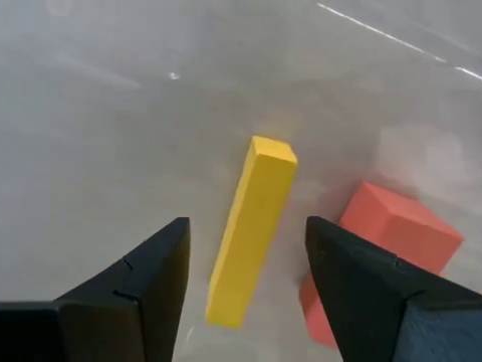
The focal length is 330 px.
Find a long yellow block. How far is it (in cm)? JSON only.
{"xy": [251, 229], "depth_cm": 11.4}
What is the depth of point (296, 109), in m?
0.120
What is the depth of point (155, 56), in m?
0.118
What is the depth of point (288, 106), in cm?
12.0
